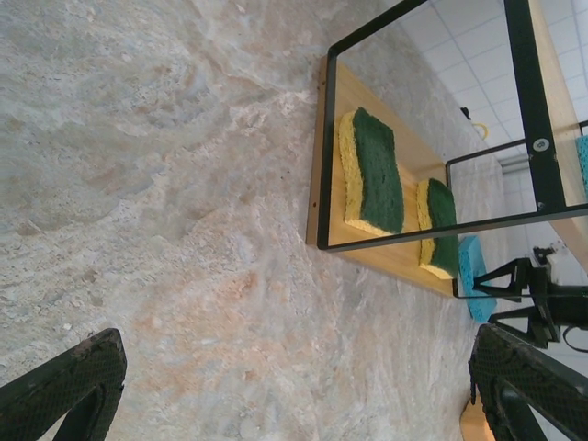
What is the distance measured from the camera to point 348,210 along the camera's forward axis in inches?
12.72

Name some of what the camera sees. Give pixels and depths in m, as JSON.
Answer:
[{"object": "desk", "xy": [138, 138], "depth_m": 0.210}]

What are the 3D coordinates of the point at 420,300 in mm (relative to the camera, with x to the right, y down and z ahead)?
(154, 95, 434)

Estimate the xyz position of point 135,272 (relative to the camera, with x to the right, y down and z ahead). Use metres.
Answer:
(-0.086, 0.027, 0.196)

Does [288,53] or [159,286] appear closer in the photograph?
[159,286]

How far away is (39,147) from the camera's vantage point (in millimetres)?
173

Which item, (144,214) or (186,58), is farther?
(186,58)

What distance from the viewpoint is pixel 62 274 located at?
0.563ft

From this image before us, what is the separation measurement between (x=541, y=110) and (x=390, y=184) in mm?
162

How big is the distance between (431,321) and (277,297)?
0.27m

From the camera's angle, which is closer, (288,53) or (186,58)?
(186,58)

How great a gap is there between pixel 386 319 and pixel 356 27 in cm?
34.1

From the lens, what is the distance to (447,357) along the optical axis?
0.47 meters

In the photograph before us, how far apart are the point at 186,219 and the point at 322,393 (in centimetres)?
17.7

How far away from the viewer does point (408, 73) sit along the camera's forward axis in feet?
1.73

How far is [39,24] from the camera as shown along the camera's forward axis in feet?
0.59

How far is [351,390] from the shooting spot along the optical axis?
31.4 cm

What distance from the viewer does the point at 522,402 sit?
8.1cm
